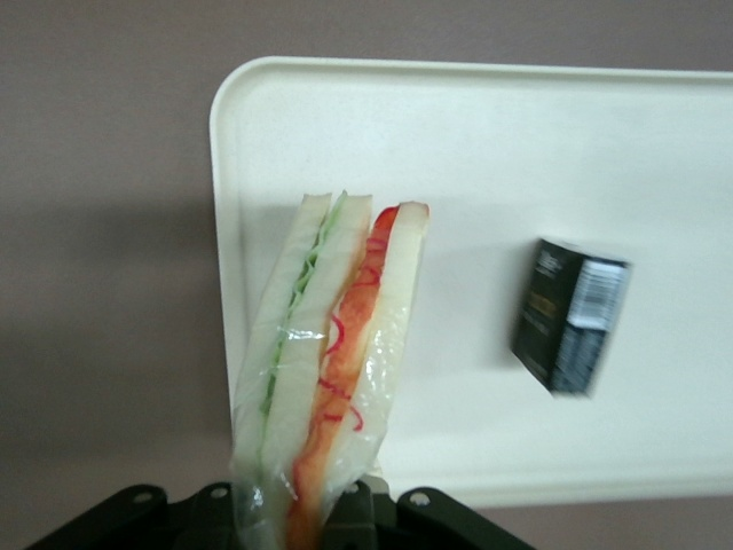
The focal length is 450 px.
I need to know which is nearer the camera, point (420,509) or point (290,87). The closer one is point (420,509).
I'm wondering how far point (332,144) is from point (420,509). Around 19.1 cm, point to point.
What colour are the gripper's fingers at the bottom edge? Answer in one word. Black
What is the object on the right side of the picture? It is a small dark box with a barcode label on its side.
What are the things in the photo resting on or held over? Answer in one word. Tray
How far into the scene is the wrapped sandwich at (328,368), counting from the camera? The camera is 11.8 cm from the wrapped sandwich at (328,368).
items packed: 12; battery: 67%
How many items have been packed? 12 items have been packed.
